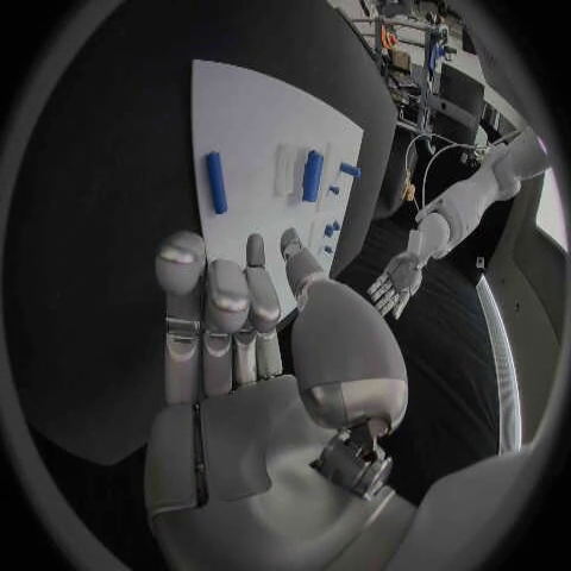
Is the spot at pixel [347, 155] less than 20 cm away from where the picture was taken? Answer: No.
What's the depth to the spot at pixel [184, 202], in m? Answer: 0.132 m.
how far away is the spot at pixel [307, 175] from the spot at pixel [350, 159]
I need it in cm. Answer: 18.7 cm.
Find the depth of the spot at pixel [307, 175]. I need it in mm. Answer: 201 mm.
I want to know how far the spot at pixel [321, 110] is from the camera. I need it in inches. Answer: 7.1 in.
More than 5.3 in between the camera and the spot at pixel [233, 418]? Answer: No.
